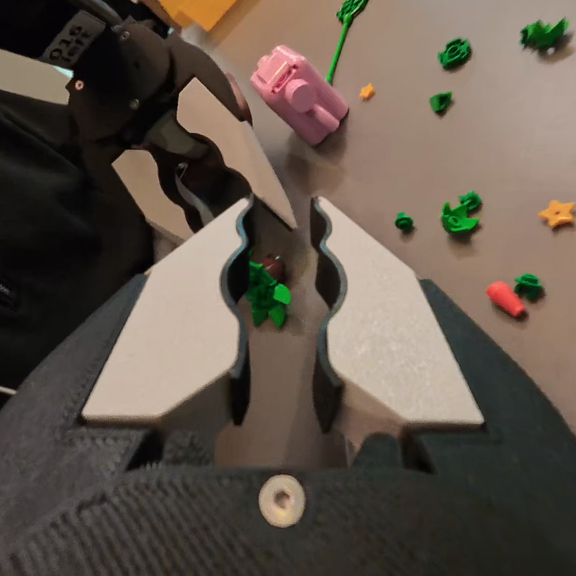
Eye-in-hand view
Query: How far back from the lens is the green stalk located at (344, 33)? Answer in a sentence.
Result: The estimated depth of the green stalk located at (344, 33) from the camera is 26.7cm.
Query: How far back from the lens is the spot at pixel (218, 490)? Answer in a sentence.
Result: The estimated depth of the spot at pixel (218, 490) from the camera is 5.5cm.
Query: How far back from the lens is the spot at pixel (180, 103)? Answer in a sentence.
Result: The estimated depth of the spot at pixel (180, 103) from the camera is 20.5cm.
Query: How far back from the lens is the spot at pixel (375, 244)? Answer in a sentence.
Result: The estimated depth of the spot at pixel (375, 244) from the camera is 10.5cm.
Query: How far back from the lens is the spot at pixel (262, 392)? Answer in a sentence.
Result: The estimated depth of the spot at pixel (262, 392) from the camera is 19.9cm.
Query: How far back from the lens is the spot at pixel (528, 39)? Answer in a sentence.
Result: The estimated depth of the spot at pixel (528, 39) from the camera is 15.9cm.
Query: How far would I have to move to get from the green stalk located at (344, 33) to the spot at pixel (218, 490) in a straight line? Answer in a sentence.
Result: distance from the green stalk located at (344, 33) to the spot at pixel (218, 490) is roughly 31.0cm
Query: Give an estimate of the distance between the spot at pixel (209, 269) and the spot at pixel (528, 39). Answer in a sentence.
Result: Between the spot at pixel (209, 269) and the spot at pixel (528, 39), the distance is 17.7cm.
